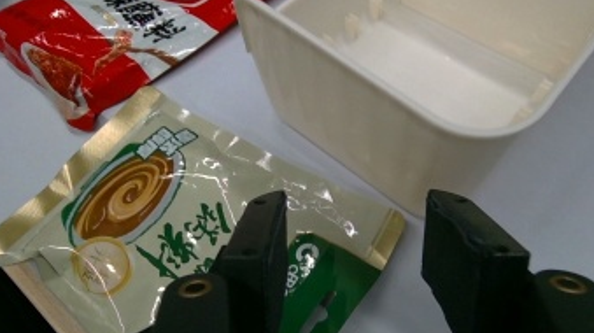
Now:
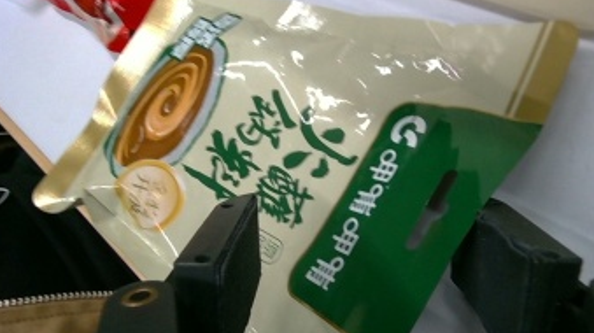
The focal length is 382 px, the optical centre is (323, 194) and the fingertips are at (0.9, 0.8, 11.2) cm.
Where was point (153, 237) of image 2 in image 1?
[100, 301]
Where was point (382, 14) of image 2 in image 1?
[300, 165]
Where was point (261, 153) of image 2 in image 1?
[201, 247]
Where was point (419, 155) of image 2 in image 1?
[312, 273]
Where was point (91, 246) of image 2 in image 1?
out of view
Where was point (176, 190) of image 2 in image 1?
[126, 264]
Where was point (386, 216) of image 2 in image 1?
[288, 311]
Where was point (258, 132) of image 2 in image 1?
[201, 230]
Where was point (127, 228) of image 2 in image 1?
[72, 290]
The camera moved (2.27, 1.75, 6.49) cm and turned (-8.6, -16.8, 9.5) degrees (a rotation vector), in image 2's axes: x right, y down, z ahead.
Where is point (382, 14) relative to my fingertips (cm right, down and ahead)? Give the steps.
In image 1: (300, 165)
Lens distortion: small
With the camera's turn undone = (300, 165) rotated by (8.6, 16.8, -9.5) degrees = (404, 99)
Shift in y = 99 - 14 = 85 px
Pixels from centre = 99 - 194 = -95 px
Depth = (focal length * move down - pixels from centre * move ahead) / shift = (382 * 1.75 - (-95) * 6.49) / 85 = (668.5 - (-616.55)) / 85 = 1285.05 / 85 = 15.1 cm
Right of the camera = (x - centre x) * depth / focal length = (382 - 323) * 15.1 / 382 = 2.3 cm
Down from the camera = (y - centre y) * depth / focal length = (14 - 194) * 15.1 / 382 = -7.1 cm
Offset = (right, down, depth) - fingertips = (2.3, -7.1, 15.1) - (0.9, 0.8, 11.2) = (1.4, -7.9, 3.9) cm
If I closed now, would that point be between the fingertips? no
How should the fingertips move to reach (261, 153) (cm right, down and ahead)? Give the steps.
In image 1: (201, 247)
Lens distortion: small
With the camera's turn undone = (201, 247) rotated by (8.6, 16.8, -9.5) degrees = (322, 197)
Shift in x = 322 - 261 = 61 px
Pixels from centre = 322 - 323 = -1 px
Depth = (focal length * move right - pixels from centre * move ahead) / shift = (382 * 2.27 - (-1) * 6.49) / 61 = (867.14 - (-6.49)) / 61 = 873.63 / 61 = 14.3 cm
Right of the camera = (x - centre x) * depth / focal length = (261 - 323) * 14.3 / 382 = -2.3 cm
Down from the camera = (y - centre y) * depth / focal length = (153 - 194) * 14.3 / 382 = -1.5 cm
Offset = (right, down, depth) - fingertips = (-2.3, -1.5, 14.3) - (0.9, 0.8, 11.2) = (-3.2, -2.3, 3.1) cm
If I closed now, would that point be between the fingertips? no
